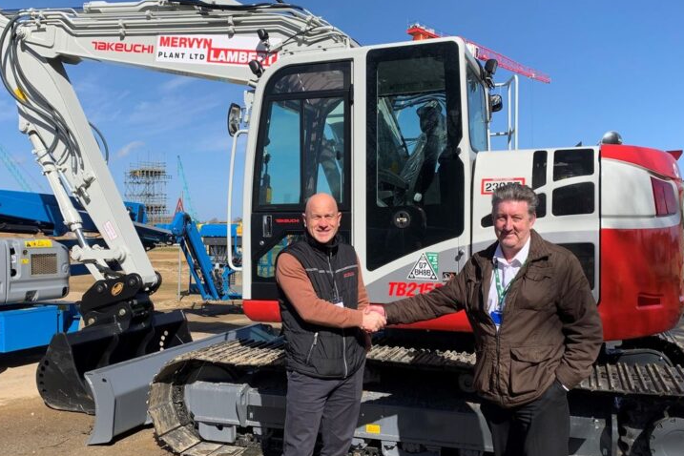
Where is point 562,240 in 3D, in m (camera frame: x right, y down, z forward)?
(1.36, 0.08, 3.63)

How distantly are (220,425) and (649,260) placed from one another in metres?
3.27

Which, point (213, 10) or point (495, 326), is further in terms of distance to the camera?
point (213, 10)

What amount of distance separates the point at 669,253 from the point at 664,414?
100 cm

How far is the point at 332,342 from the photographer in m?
2.95

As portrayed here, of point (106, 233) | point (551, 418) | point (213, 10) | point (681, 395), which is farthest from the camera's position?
point (106, 233)

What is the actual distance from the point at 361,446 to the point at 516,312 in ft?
6.91

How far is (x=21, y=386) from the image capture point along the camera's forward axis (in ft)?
22.2

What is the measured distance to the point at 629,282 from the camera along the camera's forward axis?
139 inches

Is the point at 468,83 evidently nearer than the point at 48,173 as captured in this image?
Yes

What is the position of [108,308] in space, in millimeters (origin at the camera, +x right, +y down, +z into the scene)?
(-2276, 786, 5728)

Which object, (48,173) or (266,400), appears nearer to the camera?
(266,400)

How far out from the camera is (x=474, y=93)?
173 inches

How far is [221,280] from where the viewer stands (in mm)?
11626

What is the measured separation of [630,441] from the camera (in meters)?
3.65

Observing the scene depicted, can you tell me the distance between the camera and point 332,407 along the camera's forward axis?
3062 mm

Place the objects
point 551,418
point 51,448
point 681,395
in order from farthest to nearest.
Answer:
point 51,448
point 681,395
point 551,418

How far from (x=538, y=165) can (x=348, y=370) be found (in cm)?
183

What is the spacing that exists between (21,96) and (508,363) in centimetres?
633

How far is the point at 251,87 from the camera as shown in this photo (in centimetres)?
539

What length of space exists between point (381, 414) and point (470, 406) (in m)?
0.62

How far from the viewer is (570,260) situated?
2606mm

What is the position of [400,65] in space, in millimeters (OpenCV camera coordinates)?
(394, -1097, 4014)
